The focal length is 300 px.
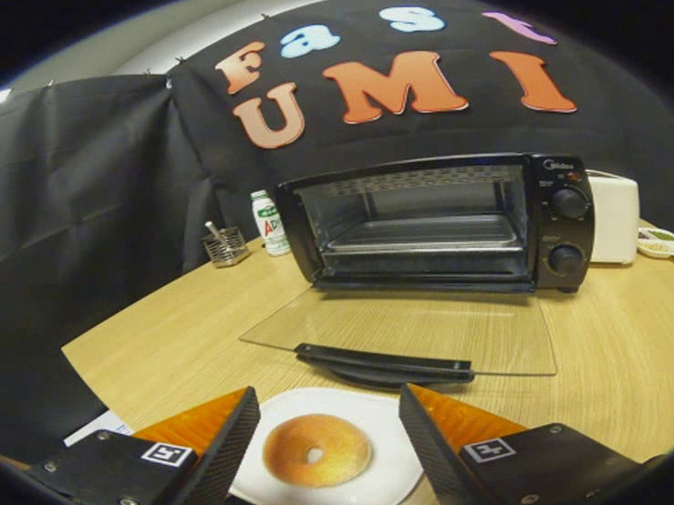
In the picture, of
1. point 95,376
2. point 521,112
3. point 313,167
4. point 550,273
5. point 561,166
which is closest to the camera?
point 561,166

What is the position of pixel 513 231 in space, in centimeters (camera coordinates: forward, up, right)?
(32.9, 3.8, 22.1)

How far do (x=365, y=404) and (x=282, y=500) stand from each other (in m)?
0.106

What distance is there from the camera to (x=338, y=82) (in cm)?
85.9

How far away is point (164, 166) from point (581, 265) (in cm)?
141.2

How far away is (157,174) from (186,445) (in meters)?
1.336

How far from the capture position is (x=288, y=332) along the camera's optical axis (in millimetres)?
348

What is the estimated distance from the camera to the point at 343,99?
0.894 meters

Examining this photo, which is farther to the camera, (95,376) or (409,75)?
(409,75)

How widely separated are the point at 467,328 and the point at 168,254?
128.1cm

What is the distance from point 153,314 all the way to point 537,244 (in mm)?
671

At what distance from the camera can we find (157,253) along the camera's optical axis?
1.132 m

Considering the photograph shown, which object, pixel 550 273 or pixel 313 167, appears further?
pixel 313 167

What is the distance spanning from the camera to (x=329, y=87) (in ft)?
2.890

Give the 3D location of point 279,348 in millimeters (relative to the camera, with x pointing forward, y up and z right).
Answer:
(317, -124, -65)

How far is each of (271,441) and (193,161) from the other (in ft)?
4.519

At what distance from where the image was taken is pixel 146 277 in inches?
42.53

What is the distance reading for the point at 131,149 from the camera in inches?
37.64

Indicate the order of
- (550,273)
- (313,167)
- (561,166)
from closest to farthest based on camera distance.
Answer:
1. (561,166)
2. (550,273)
3. (313,167)

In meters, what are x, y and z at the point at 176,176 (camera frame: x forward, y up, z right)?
(1.167, 0.416, -0.709)

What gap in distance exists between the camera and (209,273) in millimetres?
771

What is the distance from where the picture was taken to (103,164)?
849mm

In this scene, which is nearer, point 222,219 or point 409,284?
point 409,284
